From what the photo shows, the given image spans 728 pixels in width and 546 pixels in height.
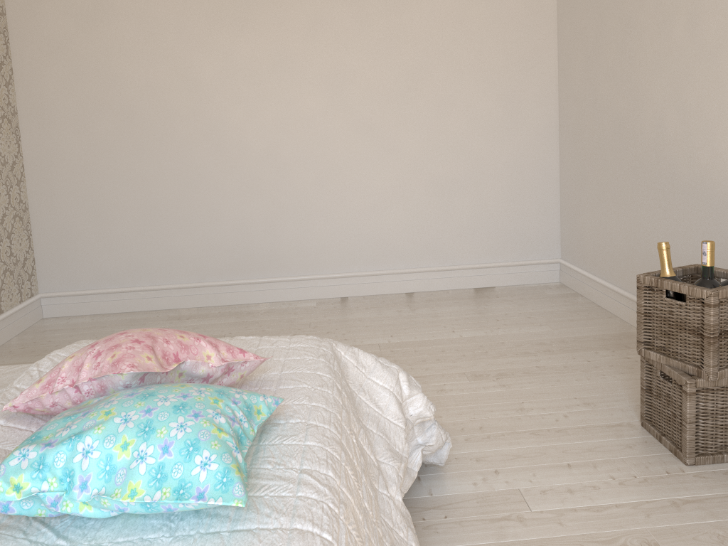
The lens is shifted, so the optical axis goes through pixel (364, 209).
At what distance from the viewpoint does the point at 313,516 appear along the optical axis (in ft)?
2.93

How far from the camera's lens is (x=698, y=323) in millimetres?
1852

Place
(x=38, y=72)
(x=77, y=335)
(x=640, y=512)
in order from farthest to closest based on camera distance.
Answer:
1. (x=38, y=72)
2. (x=77, y=335)
3. (x=640, y=512)

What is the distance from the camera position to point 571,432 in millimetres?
2110

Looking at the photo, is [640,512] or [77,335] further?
[77,335]

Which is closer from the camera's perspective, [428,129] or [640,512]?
[640,512]

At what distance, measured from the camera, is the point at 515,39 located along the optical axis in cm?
394

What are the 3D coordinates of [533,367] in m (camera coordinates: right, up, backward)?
(0.73, -0.68, -2.69)

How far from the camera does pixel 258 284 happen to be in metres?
3.99

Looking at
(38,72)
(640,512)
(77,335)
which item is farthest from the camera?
(38,72)

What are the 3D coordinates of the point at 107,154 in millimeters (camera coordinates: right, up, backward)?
(-1571, 338, -3846)

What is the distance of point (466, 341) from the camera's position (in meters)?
3.07

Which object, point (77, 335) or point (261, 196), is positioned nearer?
point (77, 335)

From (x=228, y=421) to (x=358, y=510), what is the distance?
268 millimetres

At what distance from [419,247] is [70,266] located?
219cm

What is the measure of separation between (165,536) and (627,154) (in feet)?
9.47

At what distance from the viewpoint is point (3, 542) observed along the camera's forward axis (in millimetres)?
832

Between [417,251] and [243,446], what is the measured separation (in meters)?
3.12

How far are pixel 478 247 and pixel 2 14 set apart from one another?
126 inches

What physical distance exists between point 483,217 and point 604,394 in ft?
5.89

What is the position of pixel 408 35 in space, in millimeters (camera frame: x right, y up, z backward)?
(276, 1080, -3895)

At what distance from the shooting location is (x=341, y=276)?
402 centimetres

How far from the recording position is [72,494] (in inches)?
33.5
